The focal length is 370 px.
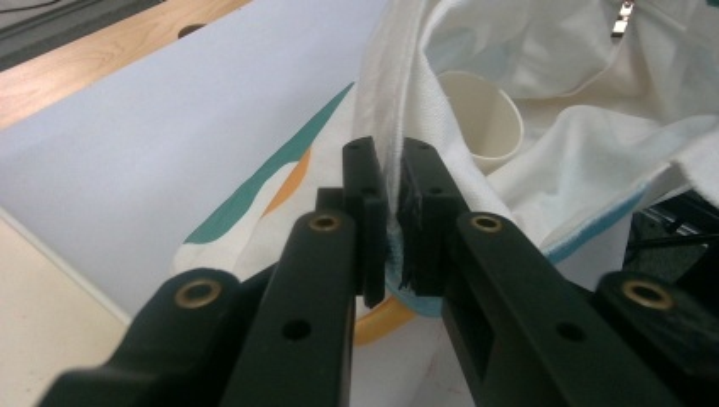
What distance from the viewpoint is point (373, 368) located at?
0.244 metres

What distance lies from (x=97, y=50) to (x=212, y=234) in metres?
0.299

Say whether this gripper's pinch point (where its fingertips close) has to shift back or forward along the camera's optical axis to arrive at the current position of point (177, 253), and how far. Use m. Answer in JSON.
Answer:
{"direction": "forward", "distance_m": 0.161}

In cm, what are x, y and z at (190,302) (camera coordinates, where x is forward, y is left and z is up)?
(6.1, 2.8, -1.6)

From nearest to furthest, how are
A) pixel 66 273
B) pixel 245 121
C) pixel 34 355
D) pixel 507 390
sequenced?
pixel 507 390
pixel 34 355
pixel 66 273
pixel 245 121

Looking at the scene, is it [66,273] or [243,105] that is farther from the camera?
[243,105]

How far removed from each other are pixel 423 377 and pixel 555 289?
0.210m

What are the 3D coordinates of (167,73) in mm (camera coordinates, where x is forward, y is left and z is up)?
(376, 198, 134)

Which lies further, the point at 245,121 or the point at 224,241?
the point at 245,121

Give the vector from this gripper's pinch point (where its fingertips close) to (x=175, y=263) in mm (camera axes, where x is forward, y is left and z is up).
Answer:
(155, 137, -48)

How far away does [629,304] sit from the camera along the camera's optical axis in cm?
6.1

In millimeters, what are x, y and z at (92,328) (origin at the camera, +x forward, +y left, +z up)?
(232, 170, -79)

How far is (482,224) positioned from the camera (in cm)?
8.1

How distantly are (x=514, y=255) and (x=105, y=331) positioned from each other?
10.25 inches

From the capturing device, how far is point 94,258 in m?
0.258

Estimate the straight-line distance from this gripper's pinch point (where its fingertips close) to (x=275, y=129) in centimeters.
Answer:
26.9

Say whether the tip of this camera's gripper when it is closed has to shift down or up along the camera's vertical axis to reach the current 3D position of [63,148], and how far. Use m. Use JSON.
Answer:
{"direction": "up", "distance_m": 0.042}

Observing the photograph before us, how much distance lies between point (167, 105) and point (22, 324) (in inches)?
8.30

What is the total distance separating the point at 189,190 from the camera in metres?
0.301

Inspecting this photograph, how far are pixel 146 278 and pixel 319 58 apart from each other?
11.61 inches

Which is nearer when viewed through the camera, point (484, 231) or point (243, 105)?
point (484, 231)

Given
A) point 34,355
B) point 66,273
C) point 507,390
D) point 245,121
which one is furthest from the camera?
point 245,121

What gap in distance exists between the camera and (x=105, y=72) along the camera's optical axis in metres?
0.389

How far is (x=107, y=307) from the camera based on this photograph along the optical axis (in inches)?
9.45

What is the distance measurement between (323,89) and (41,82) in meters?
0.283

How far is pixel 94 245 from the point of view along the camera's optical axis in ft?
0.863

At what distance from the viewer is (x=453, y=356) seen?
25.4 centimetres
